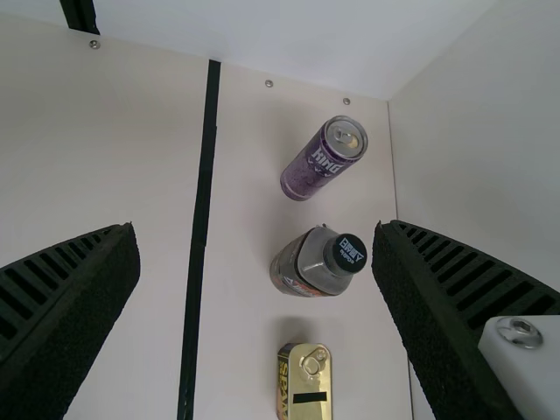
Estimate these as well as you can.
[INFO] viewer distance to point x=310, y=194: 49 centimeters
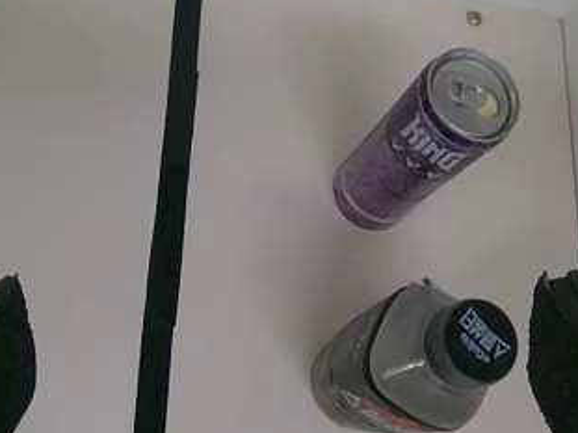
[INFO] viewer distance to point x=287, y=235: 49 centimeters
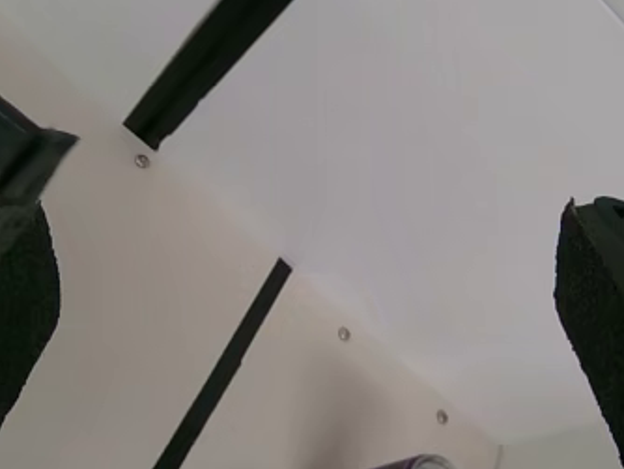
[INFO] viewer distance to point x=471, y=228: 61 centimeters
